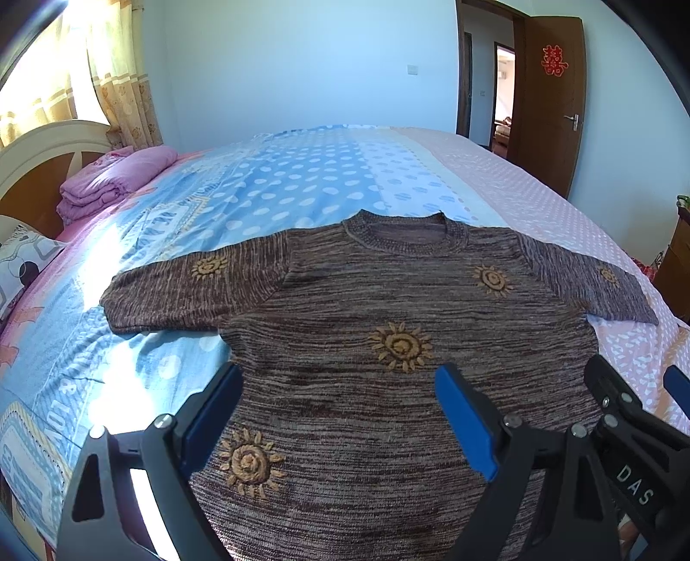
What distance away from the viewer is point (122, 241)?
433 millimetres

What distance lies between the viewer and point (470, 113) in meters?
2.877

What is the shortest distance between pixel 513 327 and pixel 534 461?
0.220 meters

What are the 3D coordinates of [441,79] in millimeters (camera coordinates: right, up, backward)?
(878, 1822, -1540)

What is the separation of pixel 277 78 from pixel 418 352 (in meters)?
2.270

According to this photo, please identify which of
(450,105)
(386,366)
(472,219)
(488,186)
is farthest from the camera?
(450,105)

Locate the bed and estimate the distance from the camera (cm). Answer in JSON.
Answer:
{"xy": [302, 181], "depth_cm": 55.2}

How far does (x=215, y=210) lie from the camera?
0.477 metres

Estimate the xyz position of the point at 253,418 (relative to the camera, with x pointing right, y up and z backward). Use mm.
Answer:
(-65, -96, -182)

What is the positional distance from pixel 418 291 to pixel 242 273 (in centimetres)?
21.1

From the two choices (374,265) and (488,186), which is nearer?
(374,265)

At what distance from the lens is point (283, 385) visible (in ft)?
0.662

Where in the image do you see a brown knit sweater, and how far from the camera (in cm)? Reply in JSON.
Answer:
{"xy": [371, 310], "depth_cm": 25.0}

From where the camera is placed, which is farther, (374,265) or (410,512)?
(374,265)

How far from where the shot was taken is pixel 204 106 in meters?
1.589

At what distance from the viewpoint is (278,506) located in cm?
13.4

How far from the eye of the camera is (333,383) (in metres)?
0.197

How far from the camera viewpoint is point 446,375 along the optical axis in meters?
0.097

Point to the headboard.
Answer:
(39, 155)

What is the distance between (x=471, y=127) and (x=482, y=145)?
36.2 cm
